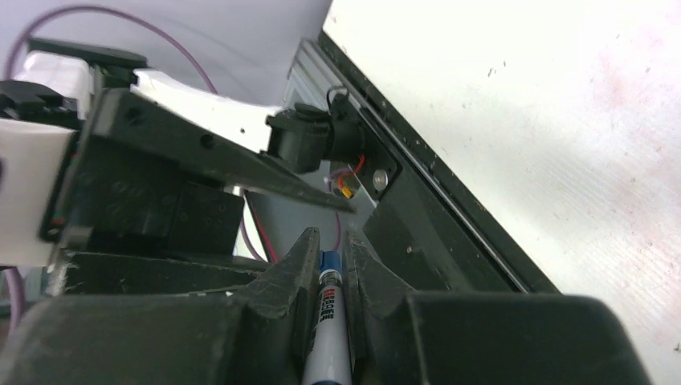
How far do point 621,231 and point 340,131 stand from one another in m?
0.337

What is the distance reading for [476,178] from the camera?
37.9 centimetres

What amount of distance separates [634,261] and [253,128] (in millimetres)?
409

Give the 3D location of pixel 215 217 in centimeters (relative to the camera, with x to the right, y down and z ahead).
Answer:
(-6.9, 1.5, 19.7)

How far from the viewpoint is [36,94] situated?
9.40 inches

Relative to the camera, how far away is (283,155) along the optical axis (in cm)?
45.4

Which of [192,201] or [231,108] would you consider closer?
[192,201]

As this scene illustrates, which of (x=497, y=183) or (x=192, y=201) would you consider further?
(x=497, y=183)

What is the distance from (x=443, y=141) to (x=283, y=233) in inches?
17.09

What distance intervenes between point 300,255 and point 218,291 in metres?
0.084

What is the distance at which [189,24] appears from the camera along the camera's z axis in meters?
0.591

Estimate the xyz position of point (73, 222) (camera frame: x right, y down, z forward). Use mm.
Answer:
(-109, 13, 143)

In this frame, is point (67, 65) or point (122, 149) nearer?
point (122, 149)

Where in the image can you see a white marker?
(328, 317)

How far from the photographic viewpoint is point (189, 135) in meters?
0.162

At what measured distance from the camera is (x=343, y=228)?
576mm

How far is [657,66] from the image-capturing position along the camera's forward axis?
25.6cm

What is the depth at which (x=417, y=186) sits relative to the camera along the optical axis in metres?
0.453
